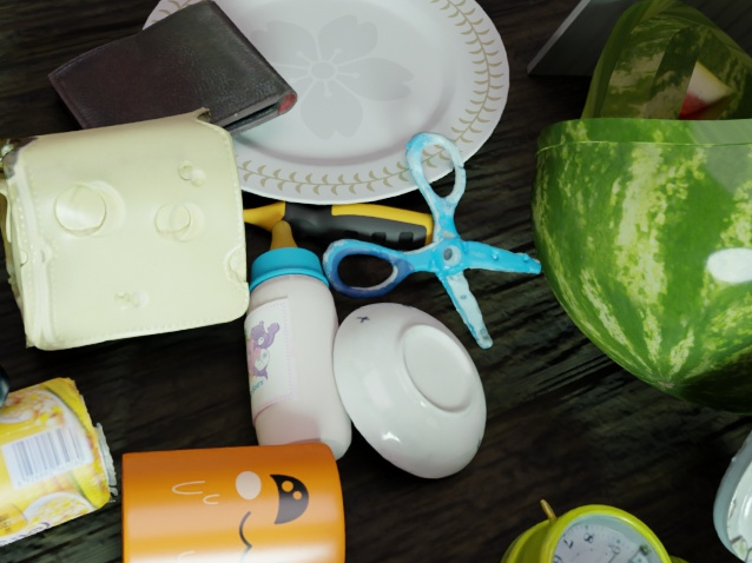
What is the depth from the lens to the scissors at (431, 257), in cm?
63.8
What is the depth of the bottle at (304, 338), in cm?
59.0
